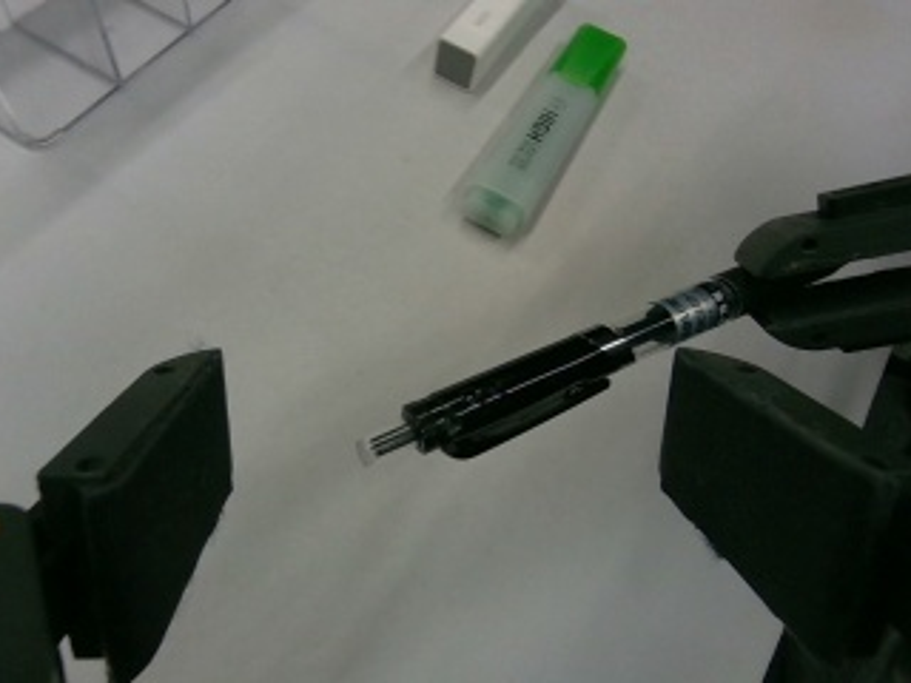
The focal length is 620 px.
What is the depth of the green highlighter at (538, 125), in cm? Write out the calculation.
True size ≈ 2.8 cm
Edge pixels: (513, 111), (575, 147)
Apparent size = √((575 − 513)² + (147 − 111)²) = 72 px
Depth = focal length × true size / apparent size = 620 × 2.8 / 72 = 24.1 cm
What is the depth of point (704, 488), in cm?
7.4
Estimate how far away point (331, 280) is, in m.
0.212
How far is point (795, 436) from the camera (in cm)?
5.9
